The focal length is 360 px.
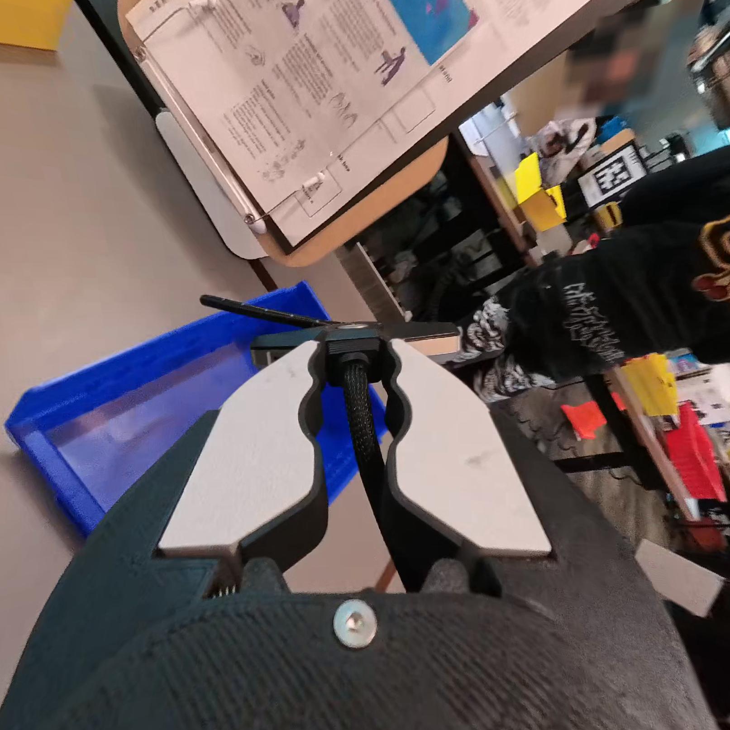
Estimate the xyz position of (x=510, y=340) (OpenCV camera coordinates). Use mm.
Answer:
(554, -91, 1409)

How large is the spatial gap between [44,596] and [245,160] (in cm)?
43.8

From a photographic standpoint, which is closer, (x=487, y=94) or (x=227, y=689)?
(x=227, y=689)

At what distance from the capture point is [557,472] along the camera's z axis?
0.08m

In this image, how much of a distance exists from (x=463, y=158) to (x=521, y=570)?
5.584 ft

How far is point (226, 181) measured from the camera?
39.3 centimetres

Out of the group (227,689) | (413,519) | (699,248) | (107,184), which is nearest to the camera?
(227,689)

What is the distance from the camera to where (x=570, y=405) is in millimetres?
3281

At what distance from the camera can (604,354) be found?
3.922ft

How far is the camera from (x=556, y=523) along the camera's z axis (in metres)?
0.07

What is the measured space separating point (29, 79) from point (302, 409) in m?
0.56

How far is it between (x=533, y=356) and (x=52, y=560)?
1.39m

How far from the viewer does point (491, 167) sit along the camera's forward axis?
1.47 meters

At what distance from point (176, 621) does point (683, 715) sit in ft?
0.22

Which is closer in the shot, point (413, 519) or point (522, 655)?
point (522, 655)

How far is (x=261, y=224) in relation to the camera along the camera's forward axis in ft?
1.35

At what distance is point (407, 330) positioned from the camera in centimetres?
16.0

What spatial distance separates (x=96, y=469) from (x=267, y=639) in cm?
36.2

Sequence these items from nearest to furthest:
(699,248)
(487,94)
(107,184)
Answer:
(487,94)
(107,184)
(699,248)

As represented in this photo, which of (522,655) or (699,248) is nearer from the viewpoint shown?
(522,655)

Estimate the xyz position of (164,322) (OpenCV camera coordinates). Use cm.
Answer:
(-22.7, -4.7, 40.7)

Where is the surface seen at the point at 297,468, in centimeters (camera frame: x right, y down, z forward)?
(-1.4, 2.2, 7.7)

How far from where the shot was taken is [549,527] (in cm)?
6.7
